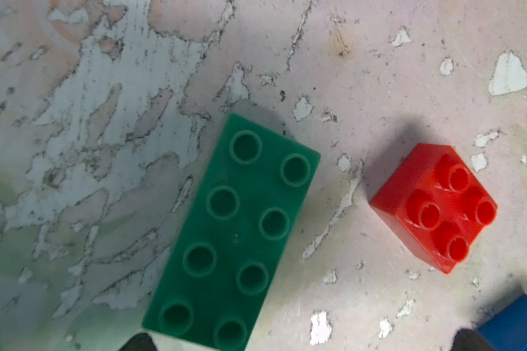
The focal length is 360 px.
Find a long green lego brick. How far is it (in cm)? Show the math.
Location: (220, 272)
Edge pixels: (186, 219), (280, 258)
Size in pixels = √((280 − 186)² + (258 − 219)²) = 102 px
Real size ≈ 3.0 cm
Distance from the camera = focal length × real size ÷ size in pixels = 360 × 3.0 ÷ 102 = 10.6 cm
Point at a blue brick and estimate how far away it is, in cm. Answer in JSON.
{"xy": [526, 332], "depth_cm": 14.5}
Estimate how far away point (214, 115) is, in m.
0.122
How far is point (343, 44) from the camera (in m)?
0.134
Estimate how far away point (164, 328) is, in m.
0.098
